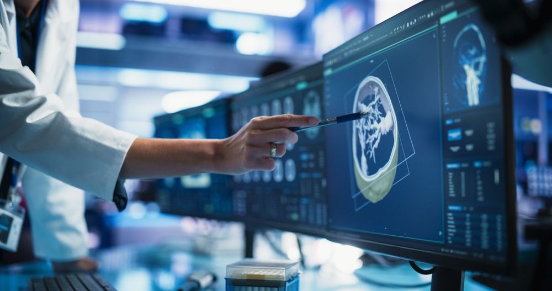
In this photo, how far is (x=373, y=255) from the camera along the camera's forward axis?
155cm

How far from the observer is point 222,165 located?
975mm

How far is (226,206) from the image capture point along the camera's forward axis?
159cm

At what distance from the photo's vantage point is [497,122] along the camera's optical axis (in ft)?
1.97

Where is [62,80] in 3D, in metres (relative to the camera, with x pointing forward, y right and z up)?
(1.53, -0.70, 0.21)

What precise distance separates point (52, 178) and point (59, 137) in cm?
65

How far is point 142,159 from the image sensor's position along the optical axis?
3.21 ft

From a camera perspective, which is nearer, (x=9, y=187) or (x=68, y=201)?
(x=9, y=187)

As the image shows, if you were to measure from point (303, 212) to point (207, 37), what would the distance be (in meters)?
3.38

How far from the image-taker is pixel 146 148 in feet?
3.21

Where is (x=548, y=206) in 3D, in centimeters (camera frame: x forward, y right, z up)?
(367, 216, -48)

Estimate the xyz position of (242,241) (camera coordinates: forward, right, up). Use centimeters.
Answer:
(194, -14, -40)

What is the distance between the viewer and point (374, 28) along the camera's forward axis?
86cm

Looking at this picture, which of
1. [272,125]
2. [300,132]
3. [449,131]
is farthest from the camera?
[300,132]

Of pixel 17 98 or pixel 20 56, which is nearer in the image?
pixel 17 98

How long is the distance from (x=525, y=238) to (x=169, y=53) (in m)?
3.15

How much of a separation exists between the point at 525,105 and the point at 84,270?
4425 millimetres

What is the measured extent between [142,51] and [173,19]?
0.44 metres

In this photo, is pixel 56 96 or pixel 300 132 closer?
pixel 56 96

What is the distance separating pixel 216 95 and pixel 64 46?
4.52 metres

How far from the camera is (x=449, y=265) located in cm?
68

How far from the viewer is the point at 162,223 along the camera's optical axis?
17.2 feet

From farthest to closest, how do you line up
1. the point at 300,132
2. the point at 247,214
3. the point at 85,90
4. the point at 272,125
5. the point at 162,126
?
the point at 85,90 > the point at 162,126 > the point at 247,214 > the point at 300,132 > the point at 272,125
